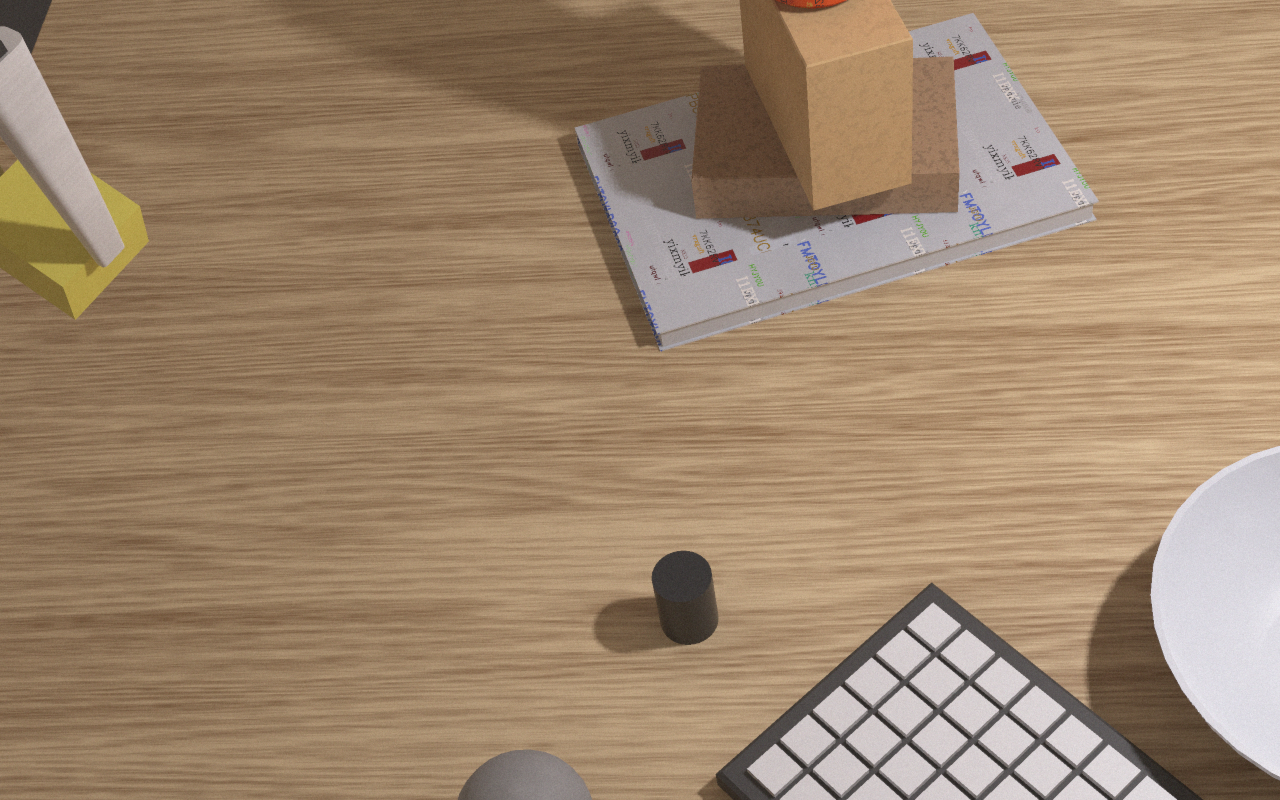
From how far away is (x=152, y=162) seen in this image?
1.009 metres

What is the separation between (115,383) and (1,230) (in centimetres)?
23.1

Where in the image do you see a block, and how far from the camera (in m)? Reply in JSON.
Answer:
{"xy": [55, 246], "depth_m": 0.684}

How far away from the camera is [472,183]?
38.08 inches

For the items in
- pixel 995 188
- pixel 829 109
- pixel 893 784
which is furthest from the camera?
pixel 995 188

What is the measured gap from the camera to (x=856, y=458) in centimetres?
82.2

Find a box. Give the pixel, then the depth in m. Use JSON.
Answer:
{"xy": [835, 92], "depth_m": 0.806}

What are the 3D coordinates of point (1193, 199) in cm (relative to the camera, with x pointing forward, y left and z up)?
(89.8, -28.6, 10.4)

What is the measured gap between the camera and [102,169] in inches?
39.77

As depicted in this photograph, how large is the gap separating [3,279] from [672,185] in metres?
0.375

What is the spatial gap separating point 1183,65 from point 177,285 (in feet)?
1.856

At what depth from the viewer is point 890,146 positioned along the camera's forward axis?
2.765 ft

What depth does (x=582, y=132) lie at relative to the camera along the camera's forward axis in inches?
37.86

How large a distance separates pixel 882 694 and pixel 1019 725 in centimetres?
5.7

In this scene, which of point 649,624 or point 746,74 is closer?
point 649,624

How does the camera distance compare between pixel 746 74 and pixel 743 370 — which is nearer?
pixel 743 370

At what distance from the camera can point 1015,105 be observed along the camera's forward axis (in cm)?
93.5

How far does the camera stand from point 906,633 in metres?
0.742

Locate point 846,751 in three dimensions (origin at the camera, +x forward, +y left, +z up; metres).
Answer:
(0.711, -0.085, -0.144)
